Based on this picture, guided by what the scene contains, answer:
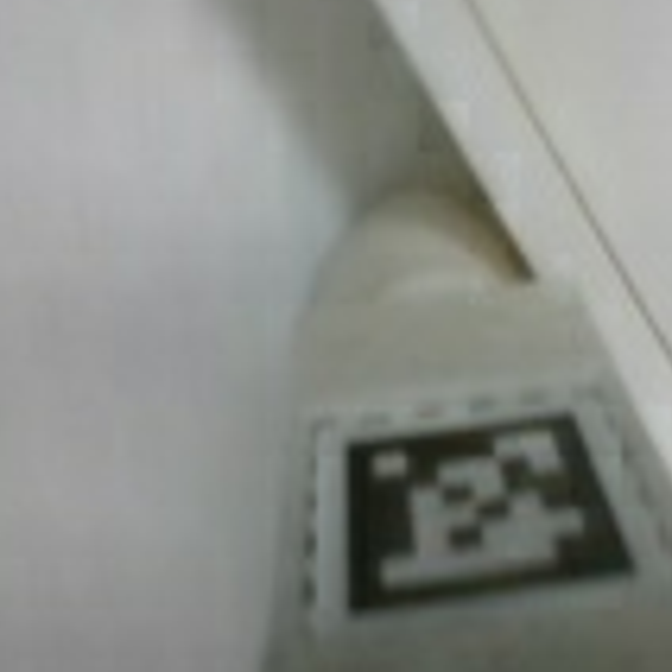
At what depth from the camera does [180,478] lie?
14.1 cm

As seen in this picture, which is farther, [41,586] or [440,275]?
[41,586]

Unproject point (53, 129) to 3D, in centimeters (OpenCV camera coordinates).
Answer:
(-3.6, -1.5, 13.4)

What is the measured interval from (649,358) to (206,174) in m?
0.059

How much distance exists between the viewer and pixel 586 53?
0.106 m

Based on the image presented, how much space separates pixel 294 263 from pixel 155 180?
19mm

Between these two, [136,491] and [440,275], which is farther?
[136,491]

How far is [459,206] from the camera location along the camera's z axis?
13.0cm

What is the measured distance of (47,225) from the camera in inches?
5.34

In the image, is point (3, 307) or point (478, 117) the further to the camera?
point (3, 307)

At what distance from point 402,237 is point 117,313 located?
40mm

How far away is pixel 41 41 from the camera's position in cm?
13.2

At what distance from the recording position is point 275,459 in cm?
14.0

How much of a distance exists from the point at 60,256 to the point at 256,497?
0.103ft

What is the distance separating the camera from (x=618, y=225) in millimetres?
109

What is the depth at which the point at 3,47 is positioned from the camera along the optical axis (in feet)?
0.434

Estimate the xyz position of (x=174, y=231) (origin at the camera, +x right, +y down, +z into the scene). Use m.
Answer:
(-0.021, -0.008, 0.136)

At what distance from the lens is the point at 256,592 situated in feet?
0.470

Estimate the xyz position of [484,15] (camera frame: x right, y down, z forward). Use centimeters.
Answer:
(1.6, -1.9, 10.5)

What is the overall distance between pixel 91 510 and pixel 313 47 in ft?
0.155
